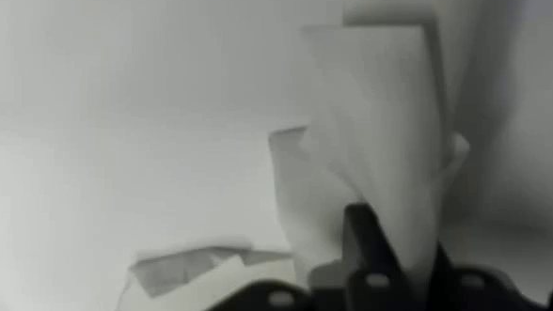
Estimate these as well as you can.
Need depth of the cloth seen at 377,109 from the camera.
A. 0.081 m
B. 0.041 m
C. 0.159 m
C
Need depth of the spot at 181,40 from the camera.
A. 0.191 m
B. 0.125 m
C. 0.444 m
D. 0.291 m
A
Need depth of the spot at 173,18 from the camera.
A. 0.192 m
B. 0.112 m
A
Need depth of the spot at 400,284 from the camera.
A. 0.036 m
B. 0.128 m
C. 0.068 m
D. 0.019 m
B
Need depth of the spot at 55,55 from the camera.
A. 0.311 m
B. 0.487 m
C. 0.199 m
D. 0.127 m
C
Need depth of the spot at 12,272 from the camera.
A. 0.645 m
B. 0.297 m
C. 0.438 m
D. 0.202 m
D
